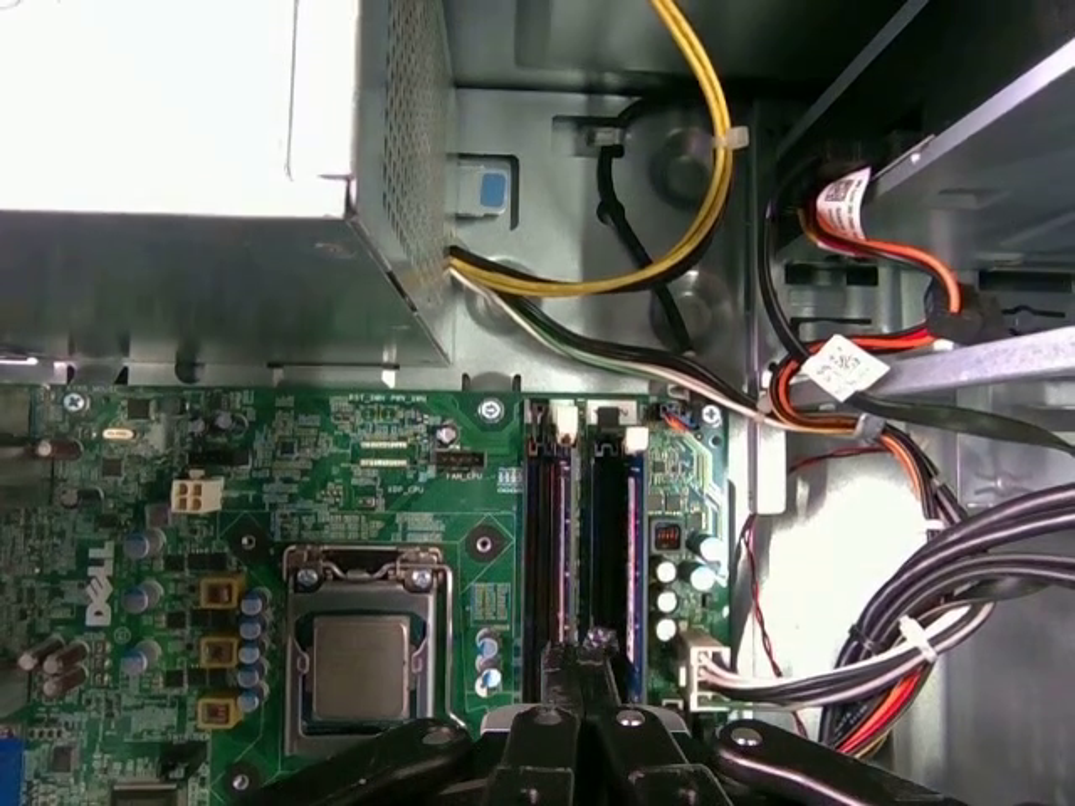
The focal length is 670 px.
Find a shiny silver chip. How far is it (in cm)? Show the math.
Position in the image: (363, 667)
Edges: (361, 615), (361, 724)
Size in the image = 724 - 615 = 109 px
Actual size: about 3.4 cm
Depth = focal length * actual size / size in the image = 670 * 3.4 / 109 = 20.9 cm
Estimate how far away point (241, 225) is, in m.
0.079
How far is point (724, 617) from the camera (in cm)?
21.4
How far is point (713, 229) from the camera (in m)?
0.172
